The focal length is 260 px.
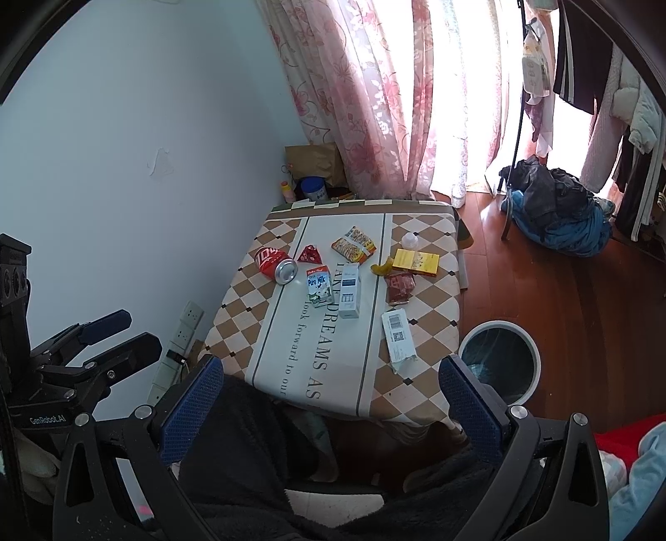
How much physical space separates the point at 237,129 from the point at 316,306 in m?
0.94

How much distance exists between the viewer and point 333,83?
788 millimetres

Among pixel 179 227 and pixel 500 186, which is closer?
pixel 179 227

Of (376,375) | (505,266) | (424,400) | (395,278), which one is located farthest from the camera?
(505,266)

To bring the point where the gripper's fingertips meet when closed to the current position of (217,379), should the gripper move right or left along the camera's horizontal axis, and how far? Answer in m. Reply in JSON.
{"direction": "left", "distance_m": 0.051}

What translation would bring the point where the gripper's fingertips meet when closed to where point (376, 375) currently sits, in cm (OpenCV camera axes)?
(8.2, 13.2, 31.5)

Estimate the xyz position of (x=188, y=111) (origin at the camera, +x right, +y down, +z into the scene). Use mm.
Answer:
(-542, -655, 705)

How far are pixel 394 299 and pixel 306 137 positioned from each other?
1.18 metres

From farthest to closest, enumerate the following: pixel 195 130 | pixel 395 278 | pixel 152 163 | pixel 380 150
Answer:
pixel 380 150, pixel 195 130, pixel 152 163, pixel 395 278

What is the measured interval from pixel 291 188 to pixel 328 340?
1.06 m

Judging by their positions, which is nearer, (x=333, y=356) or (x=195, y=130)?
(x=333, y=356)

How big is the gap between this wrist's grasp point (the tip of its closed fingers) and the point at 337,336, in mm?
386

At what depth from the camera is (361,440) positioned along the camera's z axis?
0.73 metres

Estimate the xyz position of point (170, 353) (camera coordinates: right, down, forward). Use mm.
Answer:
(-582, 257, 781)

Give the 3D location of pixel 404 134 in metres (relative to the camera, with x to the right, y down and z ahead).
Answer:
(0.340, -0.687, 1.009)

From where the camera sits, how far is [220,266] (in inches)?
40.48

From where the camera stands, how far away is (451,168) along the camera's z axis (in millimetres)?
1077

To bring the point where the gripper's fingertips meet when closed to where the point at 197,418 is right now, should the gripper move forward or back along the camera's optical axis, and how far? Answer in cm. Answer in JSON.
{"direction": "back", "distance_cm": 5.0}

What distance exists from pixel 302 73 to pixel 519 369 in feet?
4.84

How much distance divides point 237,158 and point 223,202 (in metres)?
0.23

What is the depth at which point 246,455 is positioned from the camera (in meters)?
0.36

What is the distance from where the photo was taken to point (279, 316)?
0.57 meters

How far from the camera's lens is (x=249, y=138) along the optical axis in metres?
1.05

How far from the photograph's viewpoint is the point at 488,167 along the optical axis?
1.05 m

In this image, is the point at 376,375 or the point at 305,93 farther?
the point at 305,93

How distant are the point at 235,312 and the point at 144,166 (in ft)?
1.93

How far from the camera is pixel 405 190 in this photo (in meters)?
1.23
